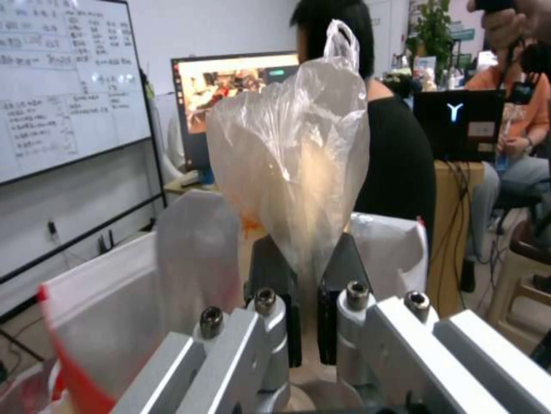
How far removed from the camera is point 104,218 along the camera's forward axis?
8.042 feet

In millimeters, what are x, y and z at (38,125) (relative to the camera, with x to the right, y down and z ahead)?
(-1556, -417, 1818)

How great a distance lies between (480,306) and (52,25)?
296.7 centimetres

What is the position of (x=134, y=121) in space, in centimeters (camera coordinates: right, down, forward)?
(-122.7, -58.0, 243.1)

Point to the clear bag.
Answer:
[293, 156]

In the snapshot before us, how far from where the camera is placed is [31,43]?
174.7 centimetres

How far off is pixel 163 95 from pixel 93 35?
65.3cm

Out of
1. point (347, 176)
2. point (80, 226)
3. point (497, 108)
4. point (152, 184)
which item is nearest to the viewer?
point (347, 176)

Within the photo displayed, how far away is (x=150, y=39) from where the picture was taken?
8.368ft

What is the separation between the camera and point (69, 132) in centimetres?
198.8

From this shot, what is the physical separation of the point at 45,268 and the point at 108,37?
1.417 meters

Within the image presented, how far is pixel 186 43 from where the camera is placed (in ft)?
9.566

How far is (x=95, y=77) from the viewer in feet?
6.903

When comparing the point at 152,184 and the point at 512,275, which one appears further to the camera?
the point at 152,184

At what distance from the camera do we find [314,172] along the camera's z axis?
0.367 ft

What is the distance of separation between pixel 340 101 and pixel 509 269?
5.021ft

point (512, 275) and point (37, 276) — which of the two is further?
point (37, 276)

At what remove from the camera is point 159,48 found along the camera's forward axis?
104.25 inches
